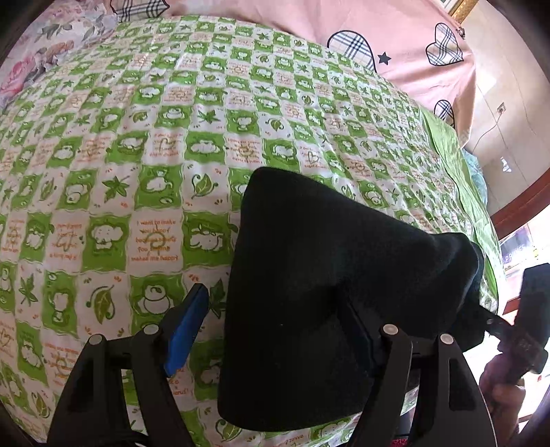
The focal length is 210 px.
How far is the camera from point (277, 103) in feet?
0.859

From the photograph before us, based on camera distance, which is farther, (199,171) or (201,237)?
(199,171)

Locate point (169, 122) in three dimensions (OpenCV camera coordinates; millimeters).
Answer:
(-106, -114, 183)

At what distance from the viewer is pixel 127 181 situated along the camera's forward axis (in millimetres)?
144

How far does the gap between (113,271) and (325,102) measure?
0.383 metres

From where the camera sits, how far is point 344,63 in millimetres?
363

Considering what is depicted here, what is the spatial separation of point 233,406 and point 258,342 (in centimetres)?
4.2

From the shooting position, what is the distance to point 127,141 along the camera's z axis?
157 mm

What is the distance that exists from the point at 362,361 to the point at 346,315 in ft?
0.096

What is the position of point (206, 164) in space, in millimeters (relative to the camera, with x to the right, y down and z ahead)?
(-58, -60, 178)

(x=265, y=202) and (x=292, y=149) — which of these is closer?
(x=265, y=202)

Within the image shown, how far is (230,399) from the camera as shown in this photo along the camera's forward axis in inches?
3.42

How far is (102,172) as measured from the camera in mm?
137

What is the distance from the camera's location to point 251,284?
0.366ft

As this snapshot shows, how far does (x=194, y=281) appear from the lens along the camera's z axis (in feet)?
0.442

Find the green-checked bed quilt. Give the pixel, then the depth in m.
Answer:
(144, 144), 0.162 m

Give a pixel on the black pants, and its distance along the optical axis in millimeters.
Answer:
(309, 292), 112 millimeters

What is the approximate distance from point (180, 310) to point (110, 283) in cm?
7.2

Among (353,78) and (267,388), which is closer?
(267,388)
